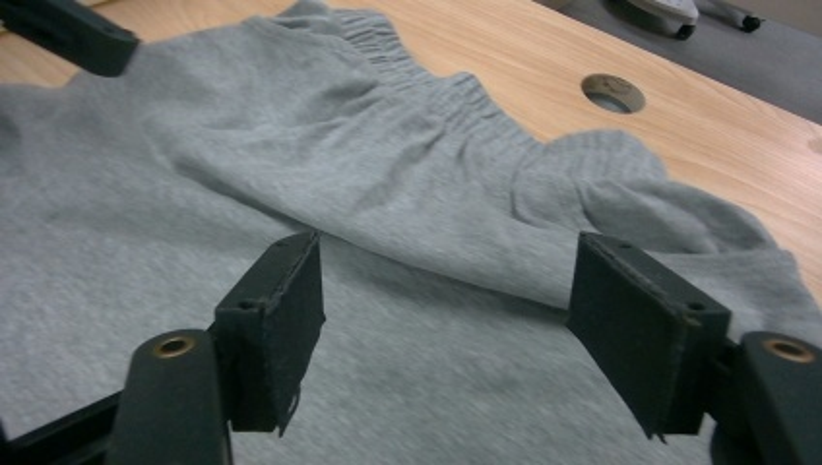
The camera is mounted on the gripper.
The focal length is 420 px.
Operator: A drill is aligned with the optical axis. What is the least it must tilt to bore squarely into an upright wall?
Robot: approximately 54 degrees
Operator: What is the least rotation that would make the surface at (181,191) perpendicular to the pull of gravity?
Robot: approximately 13 degrees
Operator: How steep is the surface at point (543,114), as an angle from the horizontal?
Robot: approximately 0 degrees
